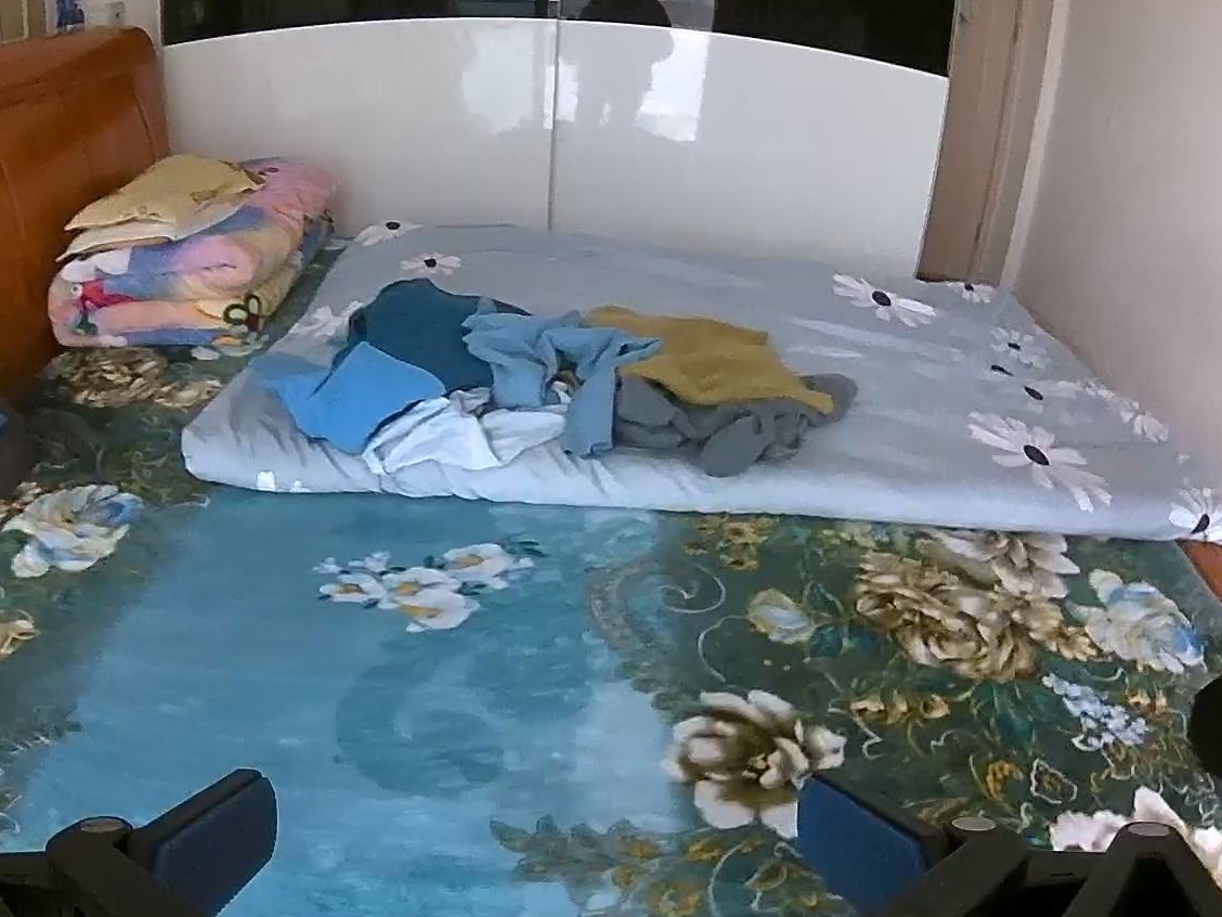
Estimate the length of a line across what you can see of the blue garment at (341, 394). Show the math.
Actual span ≈ 12.4 cm
Opposite edges: (321, 438), (366, 343)
Apparent span = √((366 - 321)² + (438 - 343)²) = 105 px
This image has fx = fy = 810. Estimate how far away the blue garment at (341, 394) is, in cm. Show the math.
Distance = focal length · actual span / apparent span = 810 · 12.4 / 105 = 95.7 cm
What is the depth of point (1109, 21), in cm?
201.2
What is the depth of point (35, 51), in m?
1.099
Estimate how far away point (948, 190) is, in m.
3.167
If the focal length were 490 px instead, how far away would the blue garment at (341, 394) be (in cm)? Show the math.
Distance = focal length · actual span / apparent span = 490 · 12.4 / 105 = 57.9 cm
